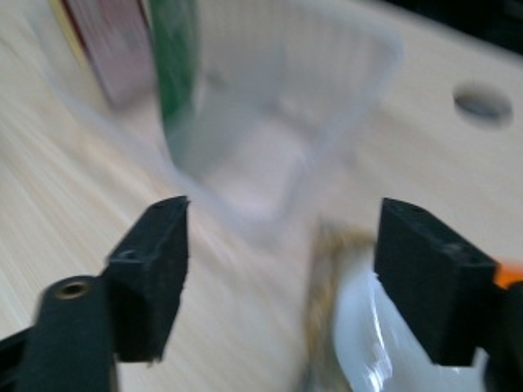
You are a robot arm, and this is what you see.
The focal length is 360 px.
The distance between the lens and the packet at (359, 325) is 21.2 cm.
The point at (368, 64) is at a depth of 24.1 cm.
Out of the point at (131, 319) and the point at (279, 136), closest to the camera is the point at (131, 319).
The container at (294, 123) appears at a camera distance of 31.0 cm.
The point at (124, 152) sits 28.8 cm from the camera.
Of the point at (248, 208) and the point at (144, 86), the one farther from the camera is the point at (144, 86).
